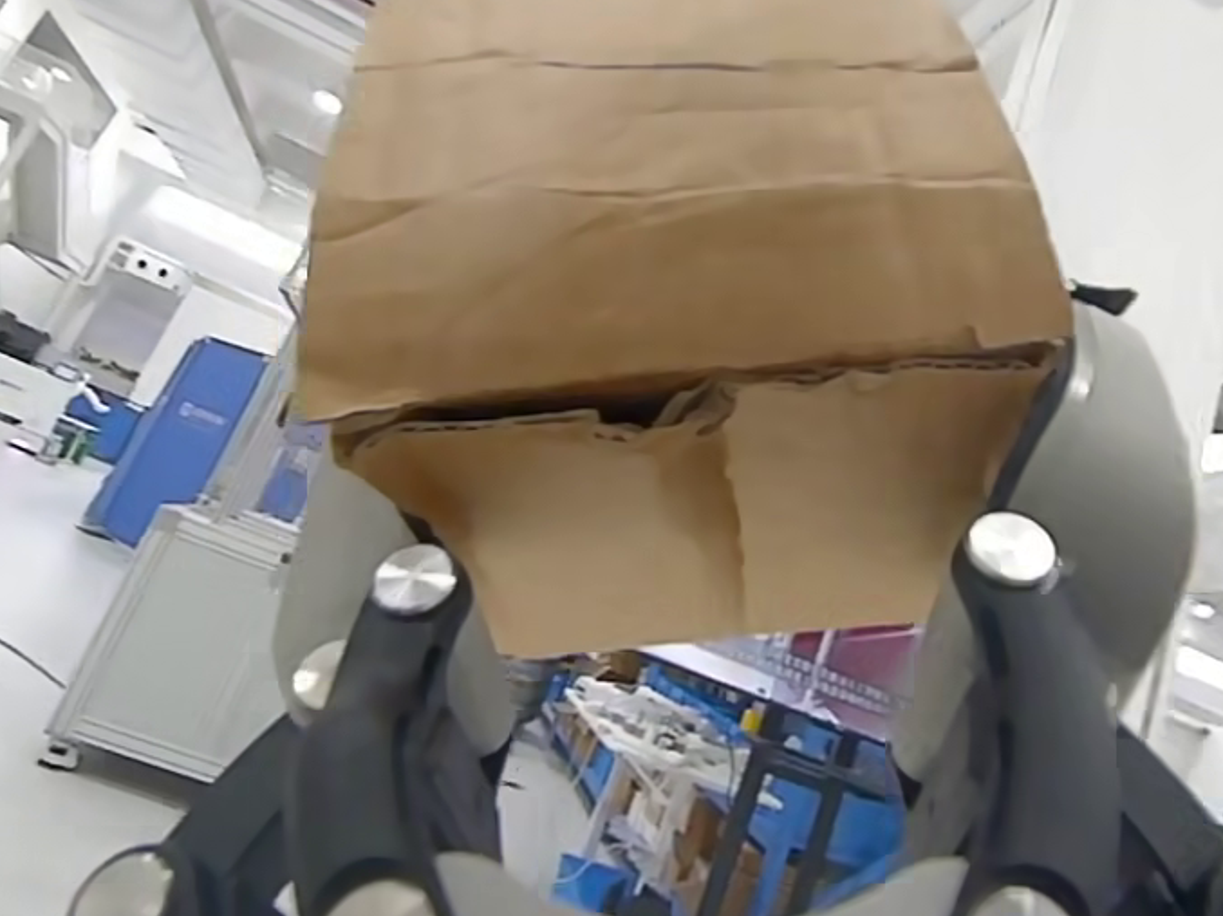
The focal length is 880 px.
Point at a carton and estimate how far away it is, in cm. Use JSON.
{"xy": [678, 233], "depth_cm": 9.8}
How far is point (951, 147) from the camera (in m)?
0.104
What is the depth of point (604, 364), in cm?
9.2
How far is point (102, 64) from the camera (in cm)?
578.5
